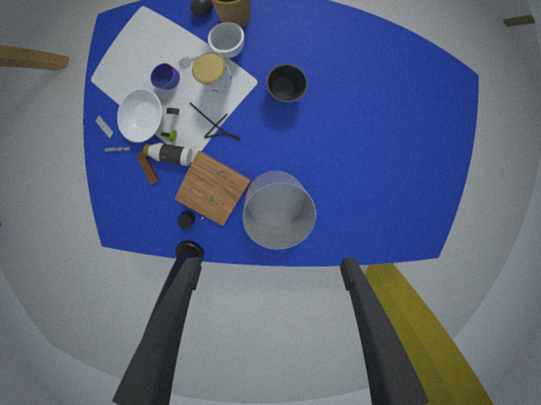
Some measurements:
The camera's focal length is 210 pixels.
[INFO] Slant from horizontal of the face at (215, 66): 0°
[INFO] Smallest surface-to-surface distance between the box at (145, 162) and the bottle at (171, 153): 0.009 m
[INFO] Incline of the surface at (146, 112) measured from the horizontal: 0°
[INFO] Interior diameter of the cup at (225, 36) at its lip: 0.067 m
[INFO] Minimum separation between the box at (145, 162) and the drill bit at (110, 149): 0.026 m
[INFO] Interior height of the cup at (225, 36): 0.063 m
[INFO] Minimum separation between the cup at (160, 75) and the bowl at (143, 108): 0.015 m
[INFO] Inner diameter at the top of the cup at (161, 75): 0.058 m
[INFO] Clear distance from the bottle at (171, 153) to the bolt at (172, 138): 0.008 m
